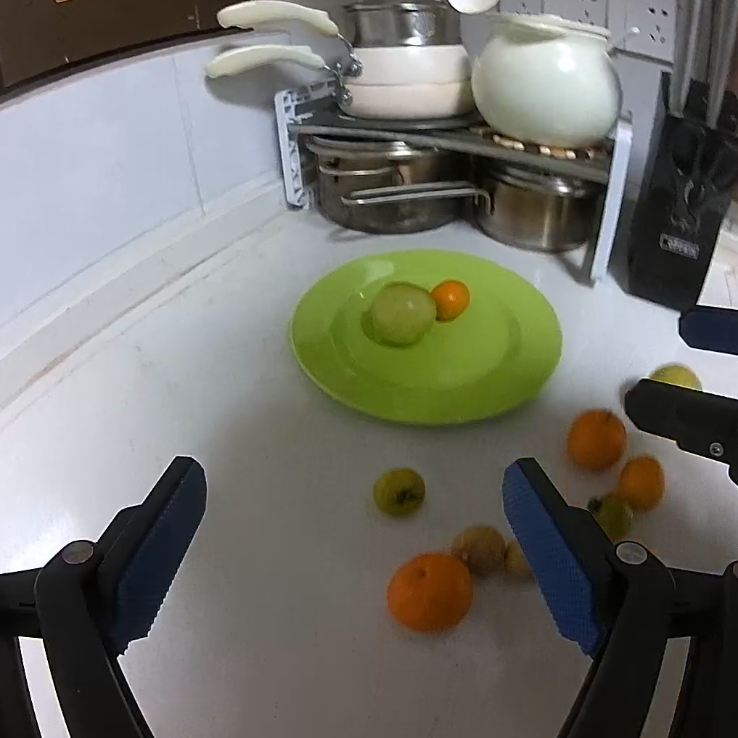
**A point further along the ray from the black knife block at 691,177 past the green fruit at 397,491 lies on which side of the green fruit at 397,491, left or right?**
left

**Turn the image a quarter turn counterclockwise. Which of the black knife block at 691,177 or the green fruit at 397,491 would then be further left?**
the black knife block

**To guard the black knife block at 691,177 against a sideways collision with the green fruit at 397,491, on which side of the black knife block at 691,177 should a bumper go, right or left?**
left

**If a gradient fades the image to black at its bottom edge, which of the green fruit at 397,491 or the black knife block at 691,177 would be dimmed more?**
the green fruit

